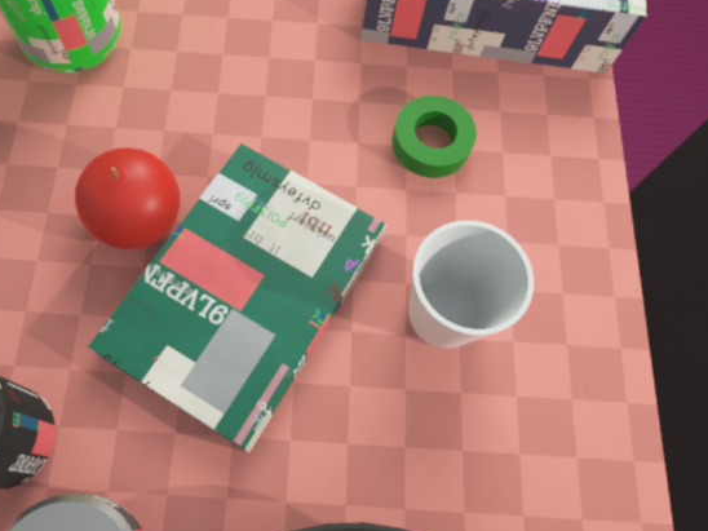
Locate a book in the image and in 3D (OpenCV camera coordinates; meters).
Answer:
(240, 295), at (-0.075, 0.019, 0.427)

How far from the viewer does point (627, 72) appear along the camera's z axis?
165.6 centimetres

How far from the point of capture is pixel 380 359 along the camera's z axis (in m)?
0.44

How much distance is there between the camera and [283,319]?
424 millimetres

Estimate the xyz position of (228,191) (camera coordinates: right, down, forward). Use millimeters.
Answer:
(-88, -51, 452)

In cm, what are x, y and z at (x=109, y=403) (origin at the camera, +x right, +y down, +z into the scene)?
(-15.8, 8.9, 41.7)

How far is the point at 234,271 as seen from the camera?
432mm

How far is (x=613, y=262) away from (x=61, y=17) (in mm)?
425

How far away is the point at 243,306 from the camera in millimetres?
424

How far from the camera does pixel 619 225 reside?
1.624 feet

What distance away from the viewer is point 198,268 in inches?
16.95

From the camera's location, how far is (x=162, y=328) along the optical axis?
1.359 feet
